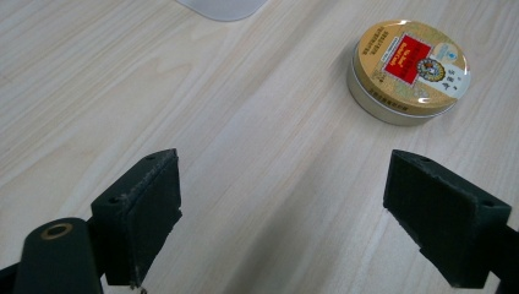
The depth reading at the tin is 16cm.
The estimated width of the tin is 7cm.
